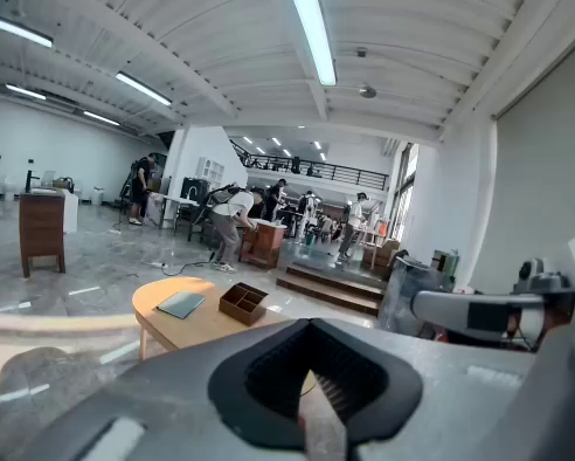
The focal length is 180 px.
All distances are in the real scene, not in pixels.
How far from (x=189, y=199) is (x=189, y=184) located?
37.8 cm

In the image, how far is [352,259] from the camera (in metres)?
3.72

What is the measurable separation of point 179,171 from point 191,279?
12.669 feet

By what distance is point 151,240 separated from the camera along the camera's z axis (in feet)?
9.02

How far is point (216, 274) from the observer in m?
2.24

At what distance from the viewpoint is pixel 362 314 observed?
1907 mm

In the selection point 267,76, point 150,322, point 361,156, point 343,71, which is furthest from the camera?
point 361,156

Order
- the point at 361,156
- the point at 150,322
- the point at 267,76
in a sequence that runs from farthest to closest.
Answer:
the point at 361,156
the point at 267,76
the point at 150,322

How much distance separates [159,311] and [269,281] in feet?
5.92

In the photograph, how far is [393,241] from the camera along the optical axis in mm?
3240

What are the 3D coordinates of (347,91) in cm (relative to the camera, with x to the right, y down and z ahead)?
(79.0, -191.9, 197.0)

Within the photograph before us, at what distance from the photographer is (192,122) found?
360.8 centimetres

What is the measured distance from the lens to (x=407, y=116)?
1.99 meters

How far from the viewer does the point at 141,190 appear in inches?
132.69

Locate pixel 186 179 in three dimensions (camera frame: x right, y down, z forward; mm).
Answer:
(-2473, -1227, 3957)

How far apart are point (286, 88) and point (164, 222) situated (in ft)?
12.35

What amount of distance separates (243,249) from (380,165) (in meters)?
3.99

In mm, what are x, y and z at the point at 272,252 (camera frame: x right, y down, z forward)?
(-237, 350, 2834)

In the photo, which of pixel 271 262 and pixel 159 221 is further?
pixel 159 221

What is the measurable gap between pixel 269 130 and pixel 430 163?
3.82 m

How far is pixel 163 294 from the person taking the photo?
31.84 inches

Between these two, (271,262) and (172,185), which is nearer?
(271,262)

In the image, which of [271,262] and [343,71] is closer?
[343,71]
